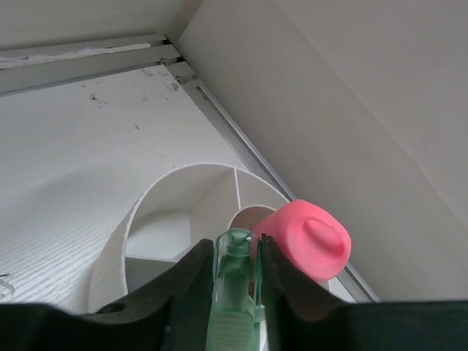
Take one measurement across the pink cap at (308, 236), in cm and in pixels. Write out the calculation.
True span ≈ 4.2 cm
Opposite edges: (275, 211), (345, 265)
Apparent span = √((345 - 275)² + (265 - 211)²) = 88 px
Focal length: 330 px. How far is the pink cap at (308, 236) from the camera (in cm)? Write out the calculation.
Distance from the camera = focal length · true span / apparent span = 330 · 4.2 / 88 = 15.8 cm
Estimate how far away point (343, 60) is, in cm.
35.2
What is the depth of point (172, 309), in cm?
7.2
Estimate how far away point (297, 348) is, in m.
0.050
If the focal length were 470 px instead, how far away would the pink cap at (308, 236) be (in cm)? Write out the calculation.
Distance from the camera = focal length · true span / apparent span = 470 · 4.2 / 88 = 22.4 cm
